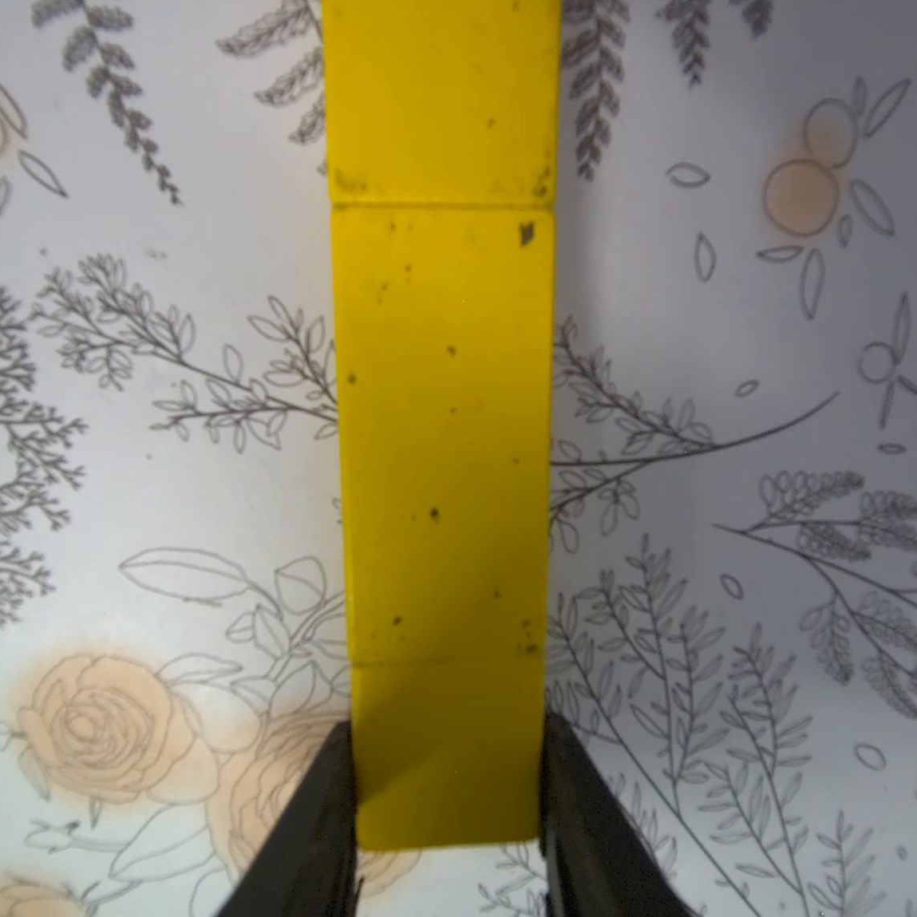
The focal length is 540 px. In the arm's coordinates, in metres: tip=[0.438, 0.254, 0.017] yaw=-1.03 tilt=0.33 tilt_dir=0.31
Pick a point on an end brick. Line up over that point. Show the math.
End brick: pixel (444, 432)
Spot straight below the gripper: (446, 748)
Error right in the picture ≈ -0.001 m
Error up in the picture ≈ 0.054 m
Picture right, in the arm's axes = (cos(yaw), sin(yaw)) = (cos(-1.03), sin(-1.03)) = (0.515, -0.857)
Picture up, in the arm's axes = (-sin(yaw), cos(yaw)) = (0.857, 0.515)
Move = error right × picture right + error up × picture up = -0.001 × (0.515, -0.857) + 0.054 × (0.857, 0.515) = (0.046, 0.029) m
Target = tip + move = (0.438, 0.254) + (0.046, 0.029) = (0.484, 0.283) m
Length of the move = √(0.046² + 0.029²) = 0.054 m
Lined up already (within 0.02 m)? 0.054 ≥ 0.02, so no
